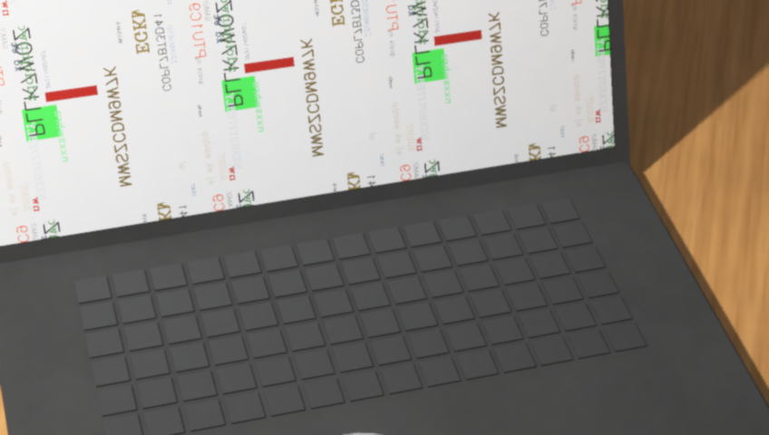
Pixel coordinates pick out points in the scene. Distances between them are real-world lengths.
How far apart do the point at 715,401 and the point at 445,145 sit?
0.203 m

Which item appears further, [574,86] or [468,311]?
[574,86]

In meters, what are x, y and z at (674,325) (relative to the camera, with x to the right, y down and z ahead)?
(0.143, 0.054, 0.878)

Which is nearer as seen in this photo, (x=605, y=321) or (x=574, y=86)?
(x=605, y=321)

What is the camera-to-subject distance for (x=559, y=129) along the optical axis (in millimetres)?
954

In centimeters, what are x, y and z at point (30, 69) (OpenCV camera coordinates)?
(-17.4, -7.3, 87.4)

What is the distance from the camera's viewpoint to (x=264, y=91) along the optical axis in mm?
907

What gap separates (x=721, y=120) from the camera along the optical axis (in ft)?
3.339

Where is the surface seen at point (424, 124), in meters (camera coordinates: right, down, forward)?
(0.021, -0.049, 0.934)

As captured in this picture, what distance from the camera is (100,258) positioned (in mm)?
903

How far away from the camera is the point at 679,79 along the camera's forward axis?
1.046m

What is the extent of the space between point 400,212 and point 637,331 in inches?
5.66

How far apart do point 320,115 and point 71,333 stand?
17.0 centimetres

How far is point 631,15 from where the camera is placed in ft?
3.581

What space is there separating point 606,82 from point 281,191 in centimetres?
18.5

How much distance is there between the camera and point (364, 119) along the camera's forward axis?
3.034ft

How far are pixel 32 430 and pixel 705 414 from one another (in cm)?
31.3

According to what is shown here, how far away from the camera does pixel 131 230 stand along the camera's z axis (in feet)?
2.988

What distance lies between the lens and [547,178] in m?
0.958

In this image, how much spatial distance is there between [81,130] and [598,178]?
27.7 centimetres
